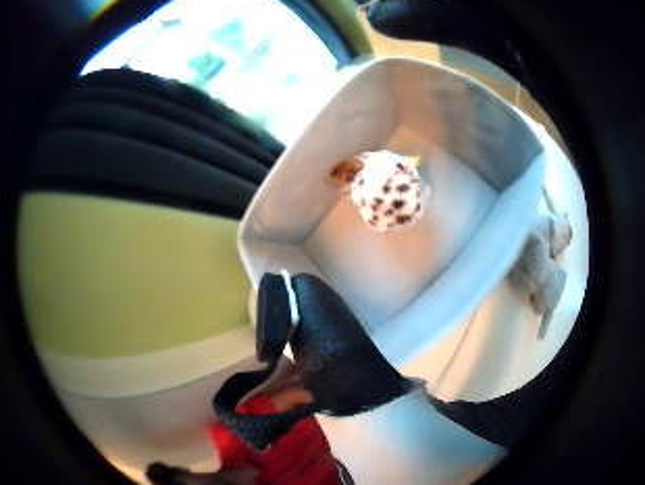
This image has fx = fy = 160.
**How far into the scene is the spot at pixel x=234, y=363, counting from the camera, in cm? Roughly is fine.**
Roughly 28 centimetres.

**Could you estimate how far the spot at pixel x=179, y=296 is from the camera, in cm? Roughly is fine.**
Roughly 26 centimetres.

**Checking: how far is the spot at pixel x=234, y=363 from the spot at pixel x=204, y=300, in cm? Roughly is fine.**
Roughly 17 centimetres.

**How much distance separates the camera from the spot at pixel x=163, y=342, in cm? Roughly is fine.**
Roughly 22 centimetres.

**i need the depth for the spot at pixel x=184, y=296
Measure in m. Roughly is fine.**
Roughly 0.27 metres.

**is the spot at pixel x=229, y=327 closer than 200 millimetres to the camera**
Nope.

